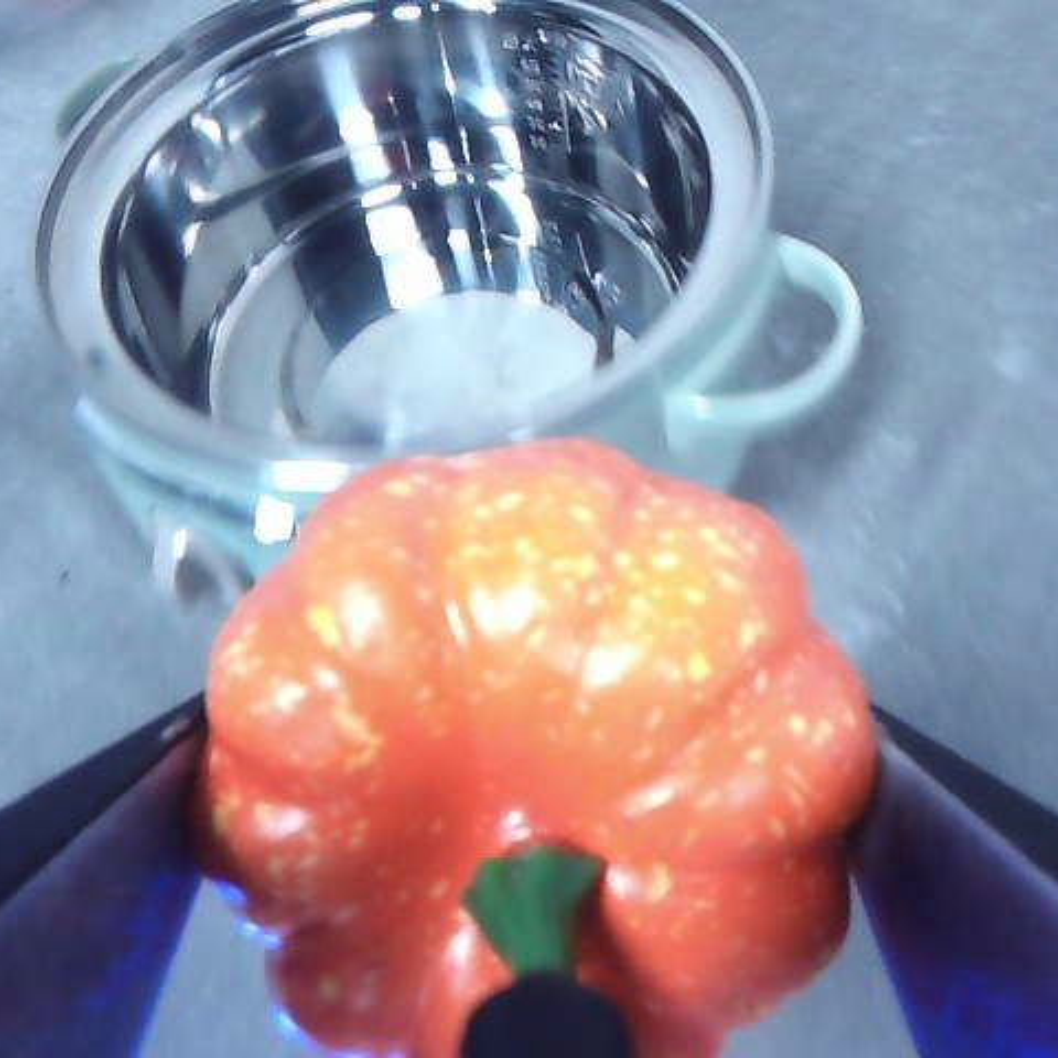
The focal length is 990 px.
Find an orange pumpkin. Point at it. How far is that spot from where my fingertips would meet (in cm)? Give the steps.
Where the fingertips would meet: at (528, 717), depth: about 13.4 cm
Orange pumpkin: at (534, 728), depth: about 9.3 cm
Ahead = object depth - fingertip depth = 9.3 - 13.4 = -4.1 cm
Right of the fingertips: about 0.1 cm
Down from the fingertips: about -0.7 cm
Straight-line distance = sqrt(ahead^2 + right^2 + down^2) = sqrt((-4.1)^2 + 0.1^2 + (-0.7)^2) = 4.2 cm
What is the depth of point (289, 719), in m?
0.092
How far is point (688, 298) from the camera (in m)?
0.289
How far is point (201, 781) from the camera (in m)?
0.102
